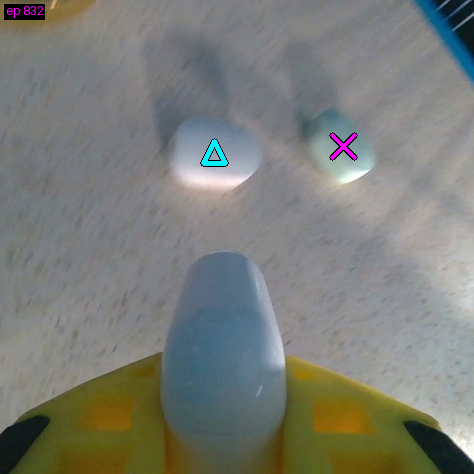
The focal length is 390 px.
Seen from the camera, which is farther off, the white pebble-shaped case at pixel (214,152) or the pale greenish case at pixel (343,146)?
the pale greenish case

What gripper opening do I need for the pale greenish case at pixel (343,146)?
about 2.3 in

